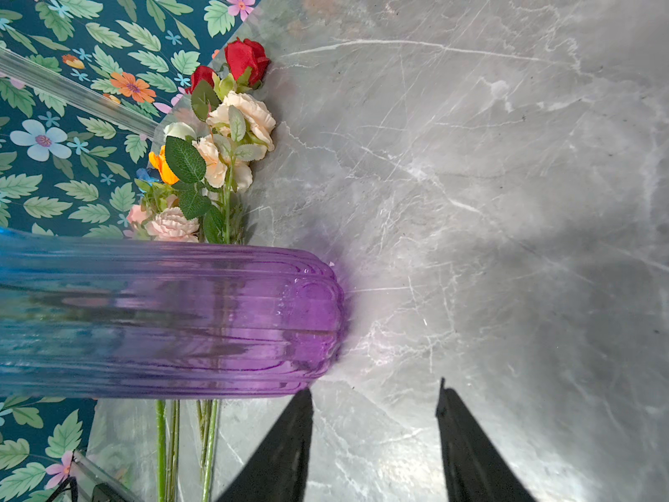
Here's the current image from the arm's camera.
Checking: how far is the spot at x=292, y=169 from my camera right now?
(A) 20 cm
(B) 52 cm
(C) 32 cm
(D) 12 cm
C
what depth is the spot at x=53, y=368 at
(A) 5 cm
(B) 9 cm
(C) 33 cm
(D) 18 cm
D
Which object has the greater depth, the spot at x=320, y=258 or the spot at x=512, y=384?
(A) the spot at x=512, y=384
(B) the spot at x=320, y=258
B
Work out how far the spot at x=597, y=22 is from the spot at x=53, y=368.
(A) 9 cm
(B) 18 cm
(C) 68 cm
(D) 35 cm
D
